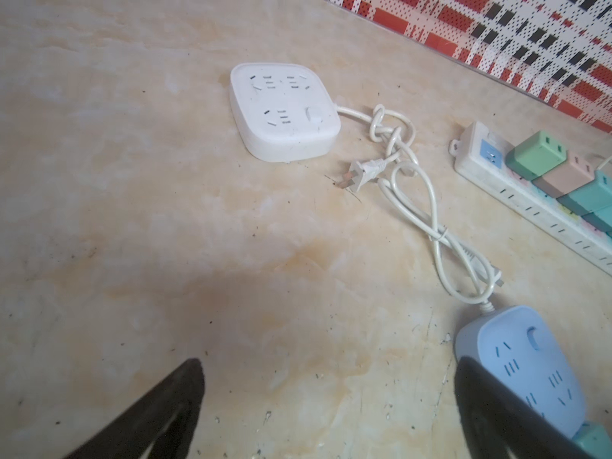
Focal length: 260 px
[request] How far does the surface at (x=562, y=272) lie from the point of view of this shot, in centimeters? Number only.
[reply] 30.7
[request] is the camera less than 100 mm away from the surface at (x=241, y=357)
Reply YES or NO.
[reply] NO
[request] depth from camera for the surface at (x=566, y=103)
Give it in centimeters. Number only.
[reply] 54.8
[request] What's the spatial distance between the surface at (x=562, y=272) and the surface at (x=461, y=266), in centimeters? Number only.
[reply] 16.9
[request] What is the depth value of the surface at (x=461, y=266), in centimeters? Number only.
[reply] 26.8
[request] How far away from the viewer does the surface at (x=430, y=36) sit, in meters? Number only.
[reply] 0.486
